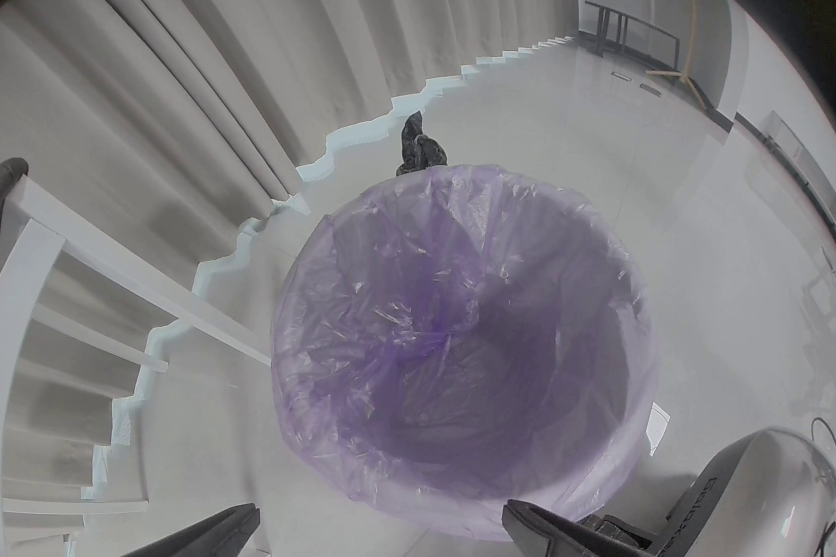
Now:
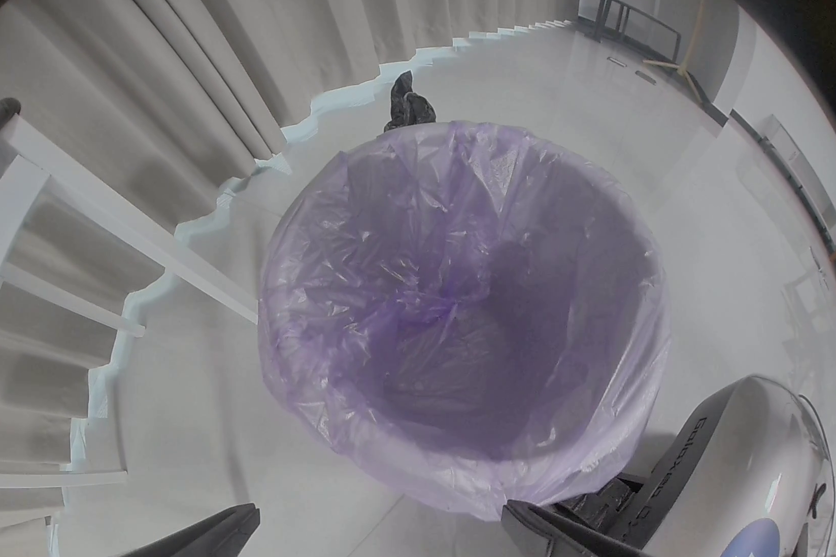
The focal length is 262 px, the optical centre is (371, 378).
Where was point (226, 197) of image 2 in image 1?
[245, 236]
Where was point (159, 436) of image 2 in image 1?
[180, 469]
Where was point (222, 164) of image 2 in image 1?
[240, 205]
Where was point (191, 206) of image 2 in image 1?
[211, 247]
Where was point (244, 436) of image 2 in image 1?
[263, 477]
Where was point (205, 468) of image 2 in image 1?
[224, 505]
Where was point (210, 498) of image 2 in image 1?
hidden
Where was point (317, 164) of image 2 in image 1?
[333, 204]
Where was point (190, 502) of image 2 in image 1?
hidden
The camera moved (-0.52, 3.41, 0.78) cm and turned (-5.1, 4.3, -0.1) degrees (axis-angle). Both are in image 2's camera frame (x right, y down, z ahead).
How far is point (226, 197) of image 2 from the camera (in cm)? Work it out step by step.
Match in image 1: (245, 236)
Lens distortion: too large to triangulate
Depth by eye ≈ 52.8 cm
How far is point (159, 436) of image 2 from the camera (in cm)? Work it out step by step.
Match in image 1: (180, 469)
Lens distortion: too large to triangulate
Depth by eye ≈ 43.0 cm
